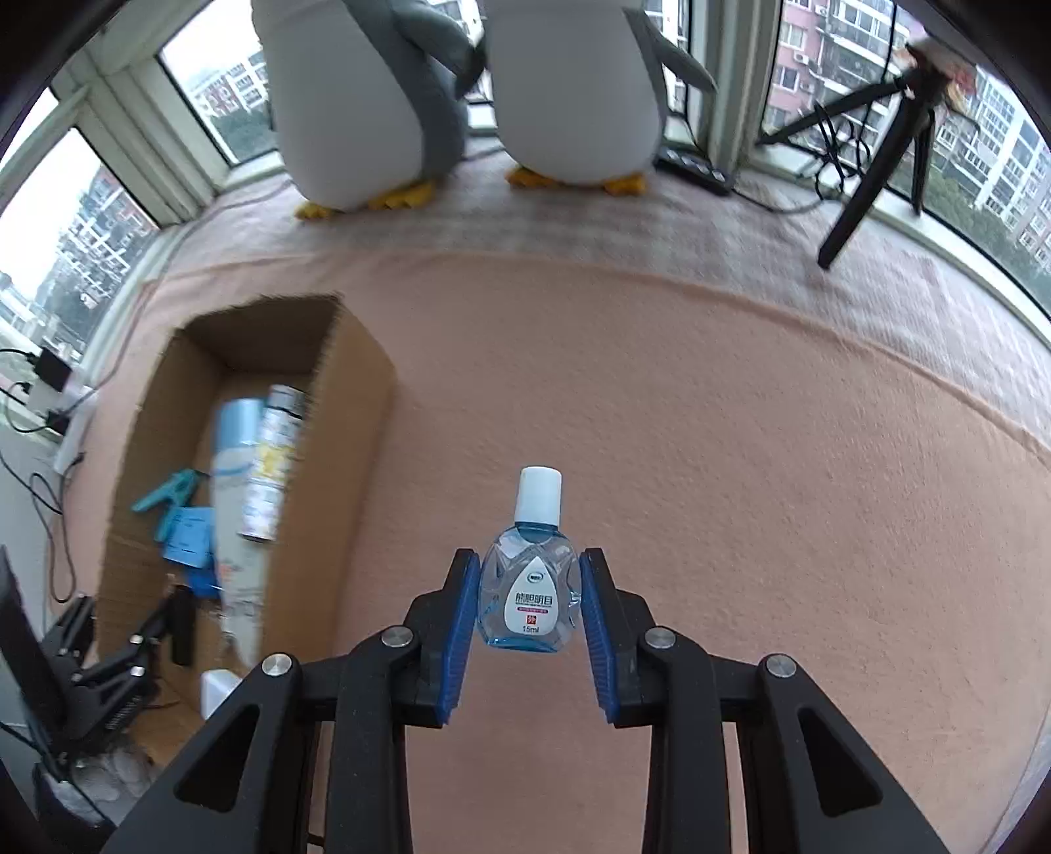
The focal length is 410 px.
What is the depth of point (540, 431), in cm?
19.3
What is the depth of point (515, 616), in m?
0.103
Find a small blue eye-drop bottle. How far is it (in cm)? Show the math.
Position in the image: (531, 570)
Opposite edges: (486, 556), (576, 561)
Apparent size = sqrt((576 - 486)^2 + (561 - 556)^2) = 90 px
Actual size: about 2.6 cm
Depth = focal length * actual size / apparent size = 410 * 2.6 / 90 = 11.8 cm
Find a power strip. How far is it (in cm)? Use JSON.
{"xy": [688, 164], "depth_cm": 24.1}
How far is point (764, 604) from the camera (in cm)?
15.2
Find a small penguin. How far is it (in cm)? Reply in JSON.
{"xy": [370, 123], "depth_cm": 20.5}
